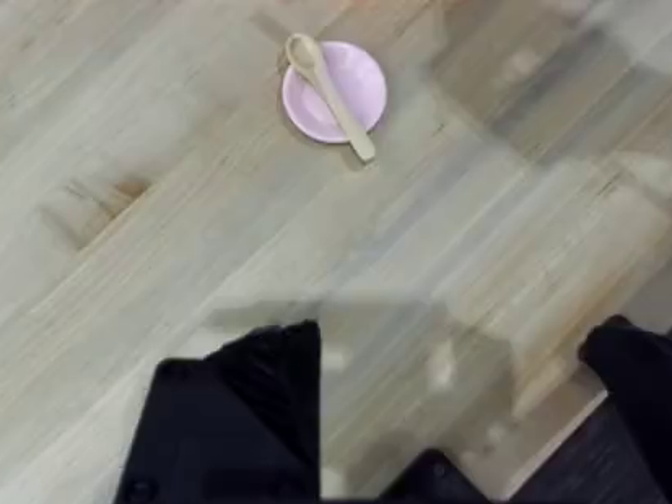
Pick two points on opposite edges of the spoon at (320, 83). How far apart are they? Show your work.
Real span ≈ 11.4 cm
Endpoints: (293, 34), (364, 162)
Apparent span = √((364 - 293)² + (162 - 34)²) = 146 px
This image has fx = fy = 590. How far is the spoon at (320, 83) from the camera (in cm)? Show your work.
Distance = focal length · real span / apparent span = 590 · 11.4 / 146 = 46.1 cm
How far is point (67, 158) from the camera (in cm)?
44.6
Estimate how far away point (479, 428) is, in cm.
44.8
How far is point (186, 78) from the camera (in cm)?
45.5
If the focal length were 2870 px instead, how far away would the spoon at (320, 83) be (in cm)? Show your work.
Distance = focal length · real span / apparent span = 2870 · 11.4 / 146 = 224.1 cm
